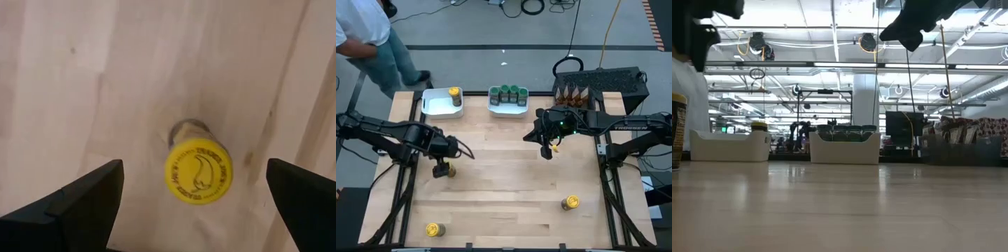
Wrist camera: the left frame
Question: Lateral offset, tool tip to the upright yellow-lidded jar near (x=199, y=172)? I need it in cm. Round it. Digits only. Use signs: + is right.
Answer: 1

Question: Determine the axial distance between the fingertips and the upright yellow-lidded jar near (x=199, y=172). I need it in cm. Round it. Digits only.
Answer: 4

